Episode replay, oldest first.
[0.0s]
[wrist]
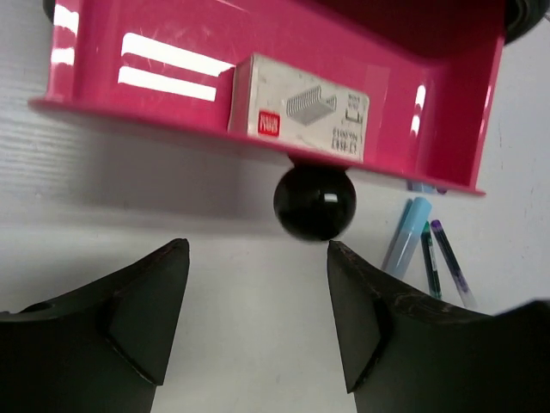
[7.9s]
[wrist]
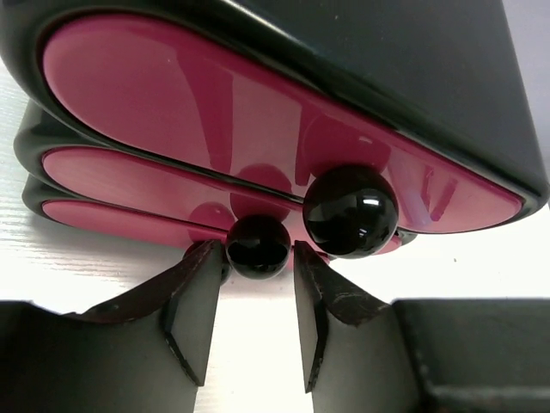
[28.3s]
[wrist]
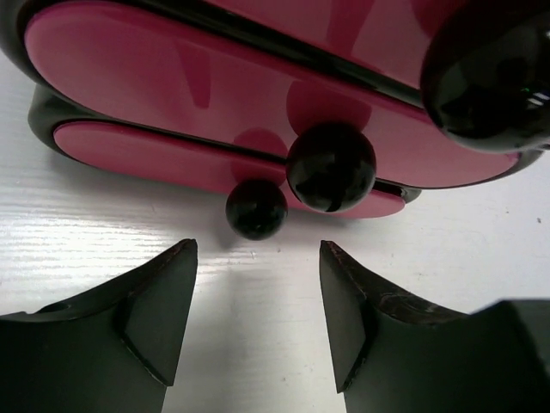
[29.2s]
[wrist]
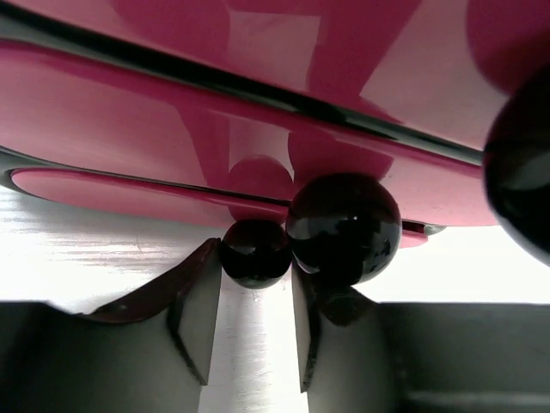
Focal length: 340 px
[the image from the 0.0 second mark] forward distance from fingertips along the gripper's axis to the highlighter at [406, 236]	12.2 centimeters.
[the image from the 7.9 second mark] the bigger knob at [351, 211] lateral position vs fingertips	3.1 centimeters right.
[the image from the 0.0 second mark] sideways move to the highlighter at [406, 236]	14.9 centimeters right.
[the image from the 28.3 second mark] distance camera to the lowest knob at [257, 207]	14.9 centimeters.
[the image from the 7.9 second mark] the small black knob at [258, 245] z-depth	14.5 centimeters.
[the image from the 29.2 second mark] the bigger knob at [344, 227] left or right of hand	Right.
